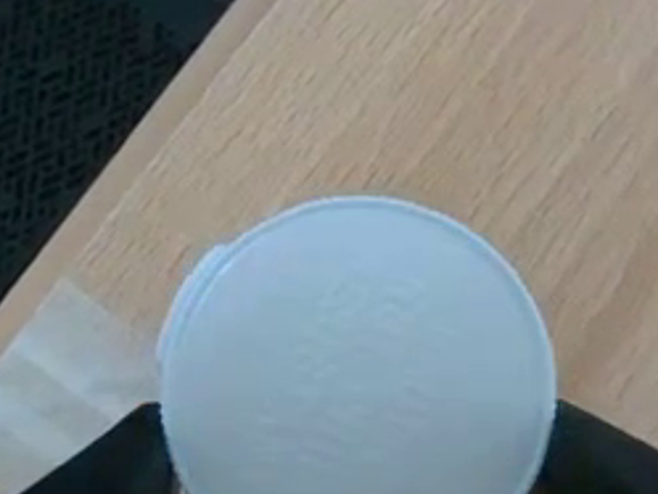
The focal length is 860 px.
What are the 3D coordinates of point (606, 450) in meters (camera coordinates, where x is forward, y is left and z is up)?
(0.090, -0.028, -0.021)

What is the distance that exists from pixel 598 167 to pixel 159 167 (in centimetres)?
9.3

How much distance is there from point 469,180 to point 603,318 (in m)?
0.04

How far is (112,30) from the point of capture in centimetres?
62.8

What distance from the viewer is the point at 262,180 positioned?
7.12 inches

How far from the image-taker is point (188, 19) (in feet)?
2.08

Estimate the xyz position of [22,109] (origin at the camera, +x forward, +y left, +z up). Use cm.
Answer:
(61.3, 22.4, 10.0)

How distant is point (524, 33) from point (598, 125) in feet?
0.08

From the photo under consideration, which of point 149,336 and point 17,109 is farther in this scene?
point 17,109

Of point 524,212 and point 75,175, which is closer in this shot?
point 524,212

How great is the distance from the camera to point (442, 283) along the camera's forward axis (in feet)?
0.31

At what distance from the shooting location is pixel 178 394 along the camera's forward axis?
9.3 centimetres

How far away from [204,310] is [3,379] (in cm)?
9.5

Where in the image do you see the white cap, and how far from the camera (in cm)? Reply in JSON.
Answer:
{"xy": [355, 392], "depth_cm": 9.3}

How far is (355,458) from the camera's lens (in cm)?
9.2

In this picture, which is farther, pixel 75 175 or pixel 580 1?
pixel 75 175

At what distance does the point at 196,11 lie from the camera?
0.64 m

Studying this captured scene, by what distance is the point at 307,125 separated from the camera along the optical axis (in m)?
0.18
